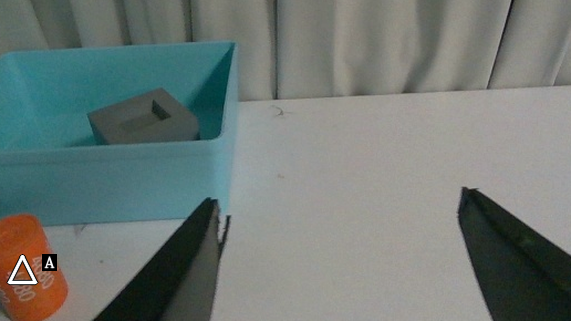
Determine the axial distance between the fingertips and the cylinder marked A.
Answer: Approx. 14.7 centimeters.
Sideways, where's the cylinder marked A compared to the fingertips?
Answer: Left: 20.7 centimeters.
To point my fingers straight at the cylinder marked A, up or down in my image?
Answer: Down.
